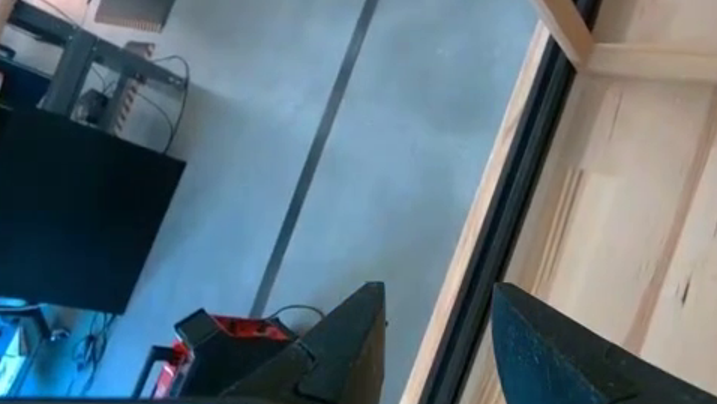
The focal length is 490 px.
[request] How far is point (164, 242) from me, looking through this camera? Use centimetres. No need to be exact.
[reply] about 249 centimetres
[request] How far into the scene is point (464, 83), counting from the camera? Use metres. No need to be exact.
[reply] about 1.50 metres
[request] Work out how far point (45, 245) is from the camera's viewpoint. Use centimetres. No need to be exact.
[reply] about 228 centimetres
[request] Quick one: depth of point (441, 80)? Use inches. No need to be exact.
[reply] about 62 inches
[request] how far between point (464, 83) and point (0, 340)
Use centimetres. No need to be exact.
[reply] about 337 centimetres
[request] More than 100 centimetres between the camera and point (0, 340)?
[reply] yes
